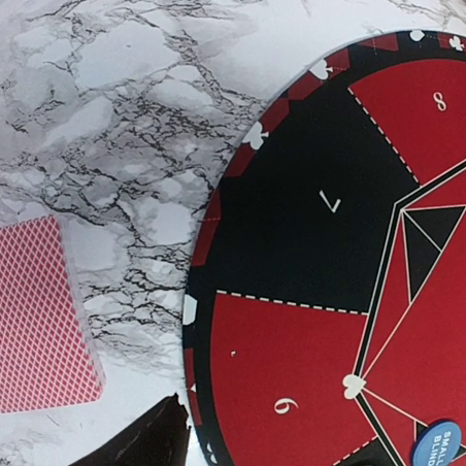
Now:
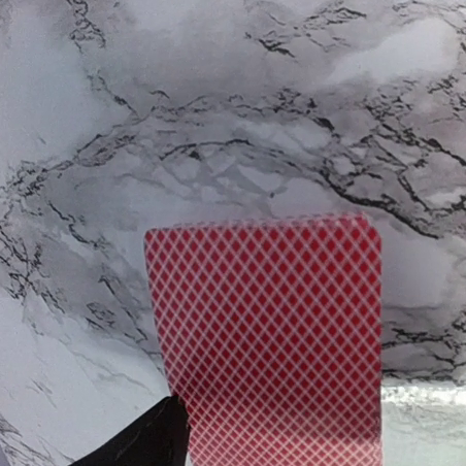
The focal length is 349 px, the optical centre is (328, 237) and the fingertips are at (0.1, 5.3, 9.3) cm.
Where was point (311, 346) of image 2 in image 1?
[37, 301]
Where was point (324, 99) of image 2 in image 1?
[41, 155]
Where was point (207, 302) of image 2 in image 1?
out of view
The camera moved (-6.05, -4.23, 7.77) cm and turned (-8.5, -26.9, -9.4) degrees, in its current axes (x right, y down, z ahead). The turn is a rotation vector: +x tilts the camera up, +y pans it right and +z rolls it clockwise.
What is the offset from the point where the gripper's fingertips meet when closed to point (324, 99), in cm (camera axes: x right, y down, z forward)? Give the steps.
In image 1: (41, 155)
Lens distortion: too large to triangulate
Depth by eye ~ 9.4 cm
Right of the camera ~ -0.1 cm
Down from the camera ~ -3.9 cm
From the fingertips = (right, down, depth) - fingertips = (-0.1, -3.9, 9.4) - (0.1, 5.3, 9.3) = (-0.2, -9.2, 0.1) cm
Between the fingers? no
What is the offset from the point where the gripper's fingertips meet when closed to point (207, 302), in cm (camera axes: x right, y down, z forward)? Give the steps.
In image 1: out of view, so can't triangulate
Depth by eye ~ 8.9 cm
Right of the camera = (x - centre x) * depth / focal length = (207 - 328) * 8.9 / 349 = -3.1 cm
Down from the camera = (y - centre y) * depth / focal length = (302 - 237) * 8.9 / 349 = 1.7 cm
From the fingertips = (right, down, depth) - fingertips = (-3.1, 1.7, 8.9) - (0.1, 5.3, 9.3) = (-3.2, -3.6, -0.4) cm
Between the fingers? no
